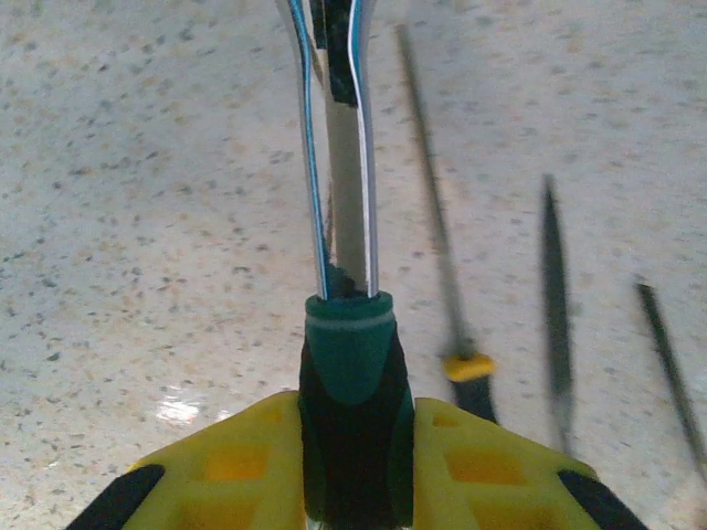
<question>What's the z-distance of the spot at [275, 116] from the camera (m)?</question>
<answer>roughly 0.137 m</answer>
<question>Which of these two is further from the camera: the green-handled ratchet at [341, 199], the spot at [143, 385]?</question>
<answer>the spot at [143, 385]</answer>
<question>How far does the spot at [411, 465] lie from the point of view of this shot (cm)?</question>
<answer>roughly 7.9 cm</answer>
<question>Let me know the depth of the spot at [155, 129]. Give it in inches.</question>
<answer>roughly 5.3 in</answer>
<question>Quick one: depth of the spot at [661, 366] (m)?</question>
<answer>roughly 0.165 m</answer>
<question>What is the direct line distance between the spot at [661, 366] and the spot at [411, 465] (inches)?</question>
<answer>roughly 5.5 in</answer>
